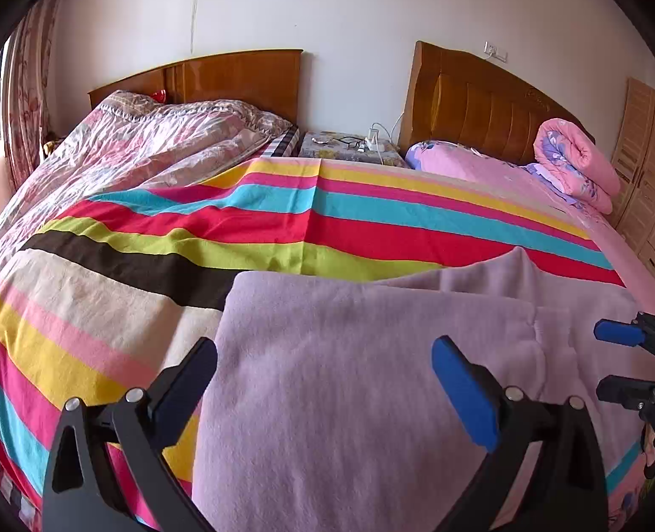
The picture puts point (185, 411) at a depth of 7 cm.
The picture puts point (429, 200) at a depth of 37 cm.
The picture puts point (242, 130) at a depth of 104 cm.
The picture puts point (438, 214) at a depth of 34 cm.
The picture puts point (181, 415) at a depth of 7 cm.
